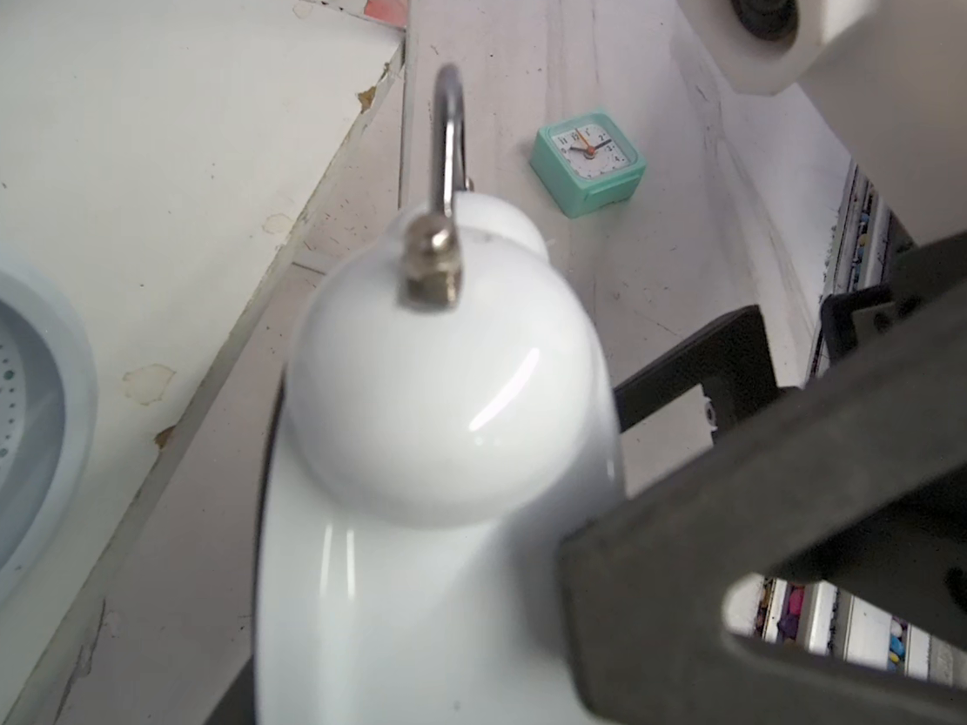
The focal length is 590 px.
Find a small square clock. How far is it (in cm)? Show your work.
Position in the image: (587, 160)
Endpoints: (560, 123), (614, 201)
Apparent size = √((614 − 560)² + (201 − 123)²) = 95 px
Physical size ≈ 6.7 cm
Depth = focal length × physical size / apparent size = 590 × 6.7 / 95 = 41.6 cm
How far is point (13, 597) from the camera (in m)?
0.123
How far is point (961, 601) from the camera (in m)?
0.107
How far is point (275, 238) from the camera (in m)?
0.177
